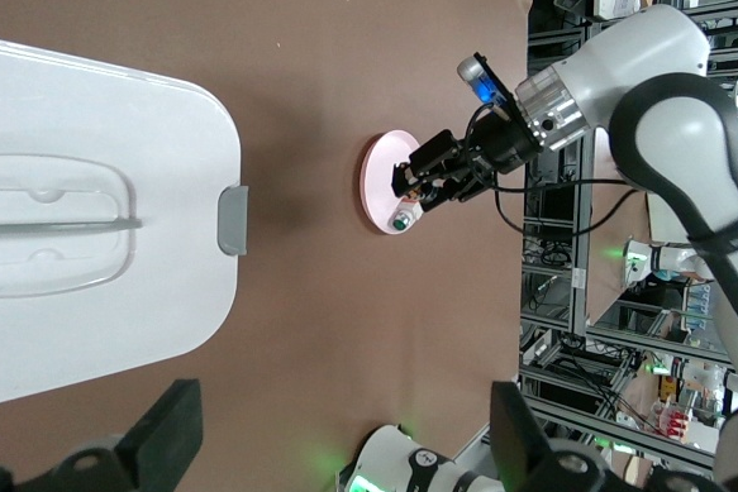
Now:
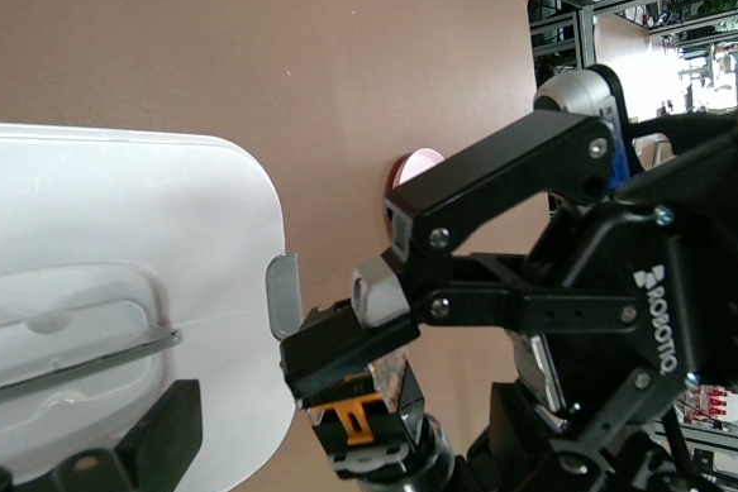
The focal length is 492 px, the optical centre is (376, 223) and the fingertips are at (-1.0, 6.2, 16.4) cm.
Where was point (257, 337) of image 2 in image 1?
[205, 244]
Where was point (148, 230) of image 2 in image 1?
[129, 145]
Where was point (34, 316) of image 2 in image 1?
[34, 188]
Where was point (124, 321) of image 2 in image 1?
[100, 208]
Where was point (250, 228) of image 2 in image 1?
[210, 159]
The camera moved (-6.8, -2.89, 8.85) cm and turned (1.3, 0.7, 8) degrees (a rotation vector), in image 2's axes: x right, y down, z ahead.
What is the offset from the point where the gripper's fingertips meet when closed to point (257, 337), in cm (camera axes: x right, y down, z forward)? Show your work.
Same point in image 1: (205, 244)
Lens distortion: small
With the camera's turn undone = (205, 244) rotated by (-1.3, -0.7, -8) degrees = (203, 279)
Shift in y = 279 − 337 = -58 px
Pixels from centre = 279 − 223 = 56 px
Depth = (focal length × move down − pixels from centre × move ahead) ÷ shift = (492 × (-2.89) − 56 × 8.85) ÷ (-58) = (-1421.88 − 495.6) ÷ (-58) = -1917.48 ÷ (-58) = 33.1 cm
Right of the camera = (x − centre x) × depth ÷ focal length = (257 − 376) × 33.1 ÷ 492 = -8.0 cm
Down from the camera = (y − centre y) × depth ÷ focal length = (337 − 223) × 33.1 ÷ 492 = 7.7 cm
From the fingertips = (right, down, depth) − fingertips = (-8.0, 7.7, 33.1) − (-1.0, 6.2, 16.4) = (-7.0, 1.5, 16.7) cm
Between the fingers? no
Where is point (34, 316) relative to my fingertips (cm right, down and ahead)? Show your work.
Same point in image 1: (34, 188)
Lens distortion: small
With the camera's turn undone = (34, 188) rotated by (-1.3, -0.7, -8) degrees = (24, 248)
Shift in y = 248 − 316 = -68 px
Pixels from centre = 248 − 223 = 25 px
Depth = (focal length × move down − pixels from centre × move ahead) ÷ shift = (492 × (-2.89) − 25 × 8.85) ÷ (-68) = (-1421.88 − 221.25) ÷ (-68) = -1643.13 ÷ (-68) = 24.2 cm
Right of the camera ≈ -17.0 cm
Down from the camera ≈ 4.7 cm
From the fingertips = (right, down, depth) − fingertips = (-17.0, 4.7, 24.2) − (-1.0, 6.2, 16.4) = (-16.0, -1.5, 7.8) cm
Between the fingers? no
